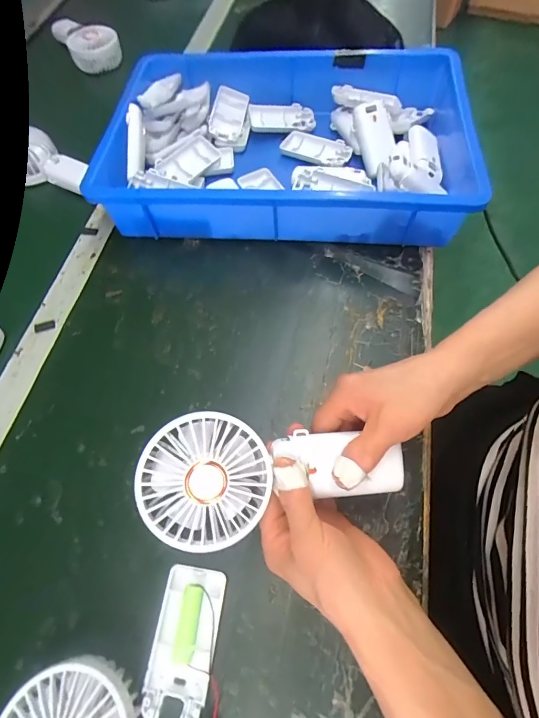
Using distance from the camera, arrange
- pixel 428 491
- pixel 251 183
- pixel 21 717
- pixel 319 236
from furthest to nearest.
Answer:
pixel 251 183, pixel 319 236, pixel 428 491, pixel 21 717

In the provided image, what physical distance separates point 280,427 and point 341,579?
155 mm

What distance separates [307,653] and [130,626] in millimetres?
135

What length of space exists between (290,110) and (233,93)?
0.089 metres

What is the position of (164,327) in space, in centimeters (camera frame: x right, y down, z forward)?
(-11.6, -3.5, 41.7)

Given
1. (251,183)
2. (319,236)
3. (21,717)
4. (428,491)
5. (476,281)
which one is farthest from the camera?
(476,281)

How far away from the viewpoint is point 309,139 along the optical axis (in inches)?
20.78

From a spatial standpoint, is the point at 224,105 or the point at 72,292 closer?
the point at 72,292

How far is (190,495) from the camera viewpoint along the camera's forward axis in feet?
0.777

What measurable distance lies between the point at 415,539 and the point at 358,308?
0.756ft

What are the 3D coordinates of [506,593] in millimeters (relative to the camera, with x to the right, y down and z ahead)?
(163, 161, 258)

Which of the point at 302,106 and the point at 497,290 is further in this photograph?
the point at 497,290

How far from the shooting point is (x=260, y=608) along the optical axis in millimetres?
288

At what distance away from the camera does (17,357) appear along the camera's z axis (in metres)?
0.409

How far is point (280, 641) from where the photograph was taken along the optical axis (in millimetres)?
280

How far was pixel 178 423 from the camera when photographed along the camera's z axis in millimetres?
244

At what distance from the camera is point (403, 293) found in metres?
0.418

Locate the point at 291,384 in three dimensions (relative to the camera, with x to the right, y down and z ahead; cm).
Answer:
(2.2, 2.6, 38.0)

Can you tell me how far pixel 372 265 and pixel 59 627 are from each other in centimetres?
44.6

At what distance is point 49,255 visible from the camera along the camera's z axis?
63.4 cm

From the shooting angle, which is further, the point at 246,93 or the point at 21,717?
the point at 246,93

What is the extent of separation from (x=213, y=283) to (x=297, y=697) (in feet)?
1.258

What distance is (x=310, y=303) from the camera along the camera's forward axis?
1.374 feet
